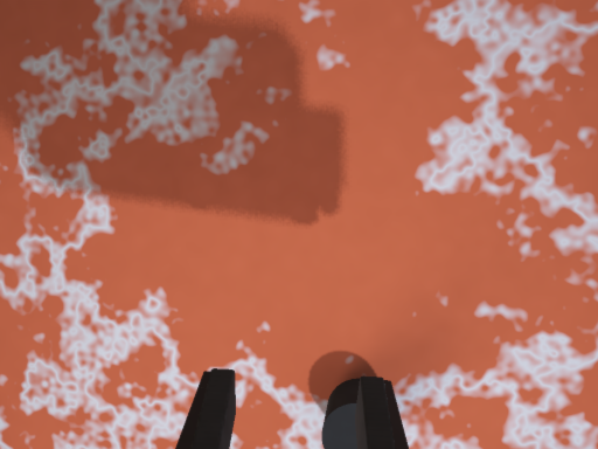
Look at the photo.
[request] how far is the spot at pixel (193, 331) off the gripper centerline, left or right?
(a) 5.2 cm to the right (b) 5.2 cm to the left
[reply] b
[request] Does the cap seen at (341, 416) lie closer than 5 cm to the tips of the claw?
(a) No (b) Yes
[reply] a
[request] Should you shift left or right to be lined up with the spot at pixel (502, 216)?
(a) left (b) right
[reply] b
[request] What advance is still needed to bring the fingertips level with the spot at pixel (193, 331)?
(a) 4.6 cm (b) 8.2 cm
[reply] b
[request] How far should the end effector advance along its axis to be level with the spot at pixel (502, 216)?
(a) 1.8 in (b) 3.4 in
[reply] b
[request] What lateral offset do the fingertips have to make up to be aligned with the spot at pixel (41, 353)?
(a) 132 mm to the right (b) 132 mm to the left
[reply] b
